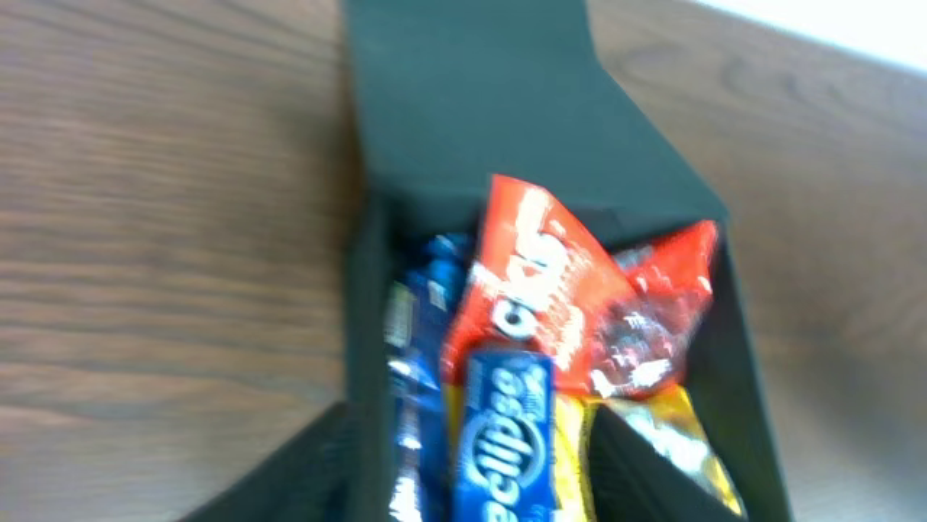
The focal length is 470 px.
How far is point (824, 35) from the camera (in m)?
0.538
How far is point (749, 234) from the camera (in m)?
0.392
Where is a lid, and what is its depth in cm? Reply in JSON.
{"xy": [487, 93], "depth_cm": 29.4}
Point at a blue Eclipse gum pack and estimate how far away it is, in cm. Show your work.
Location: (503, 492)
Edges: (461, 435), (552, 435)
Apparent size = 552 - 461 = 91 px
True size: about 3.6 cm
Distance = focal length * true size / apparent size = 470 * 3.6 / 91 = 18.6 cm
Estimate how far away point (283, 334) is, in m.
0.235
